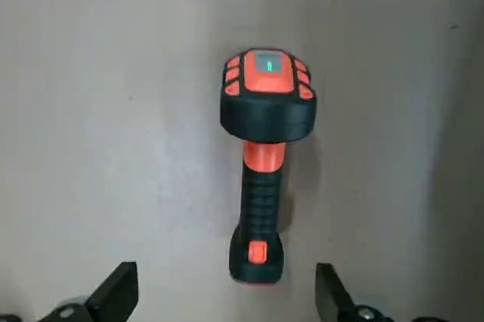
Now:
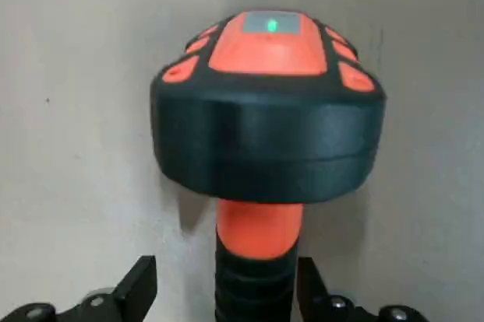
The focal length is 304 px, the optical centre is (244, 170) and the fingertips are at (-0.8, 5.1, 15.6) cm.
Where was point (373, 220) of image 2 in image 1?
[322, 165]
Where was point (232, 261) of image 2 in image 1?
[251, 172]
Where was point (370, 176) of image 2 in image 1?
[313, 133]
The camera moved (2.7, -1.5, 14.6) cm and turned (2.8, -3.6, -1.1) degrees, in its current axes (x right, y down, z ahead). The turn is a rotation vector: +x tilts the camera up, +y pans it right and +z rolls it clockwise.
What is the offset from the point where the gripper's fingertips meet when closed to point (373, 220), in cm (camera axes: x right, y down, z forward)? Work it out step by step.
Match in image 1: (322, 165)
Lens distortion: small
Without the rotation = (322, 165) rotated by (-2.8, 3.6, 1.1) degrees = (343, 182)
Disparity in y = 182 − 220 = -38 px
Pixels from centre = 182 − 170 = 12 px
Depth = (focal length × move down − pixels from centre × move ahead) ÷ disparity = (304 × (-1.5) − 12 × 14.6) ÷ (-38) = (-456 − 175.2) ÷ (-38) = -631.2 ÷ (-38) = 16.6 cm
Right of the camera = (x − centre x) × depth ÷ focal length = (373 − 244) × 16.6 ÷ 304 = 7.0 cm
Down from the camera = (y − centre y) × depth ÷ focal length = (220 − 170) × 16.6 ÷ 304 = 2.7 cm
Offset = (right, down, depth) − fingertips = (7.0, 2.7, 16.6) − (-0.8, 5.1, 15.6) = (7.8, -2.4, 1.0) cm
If I closed now, would that point be between the fingertips? no
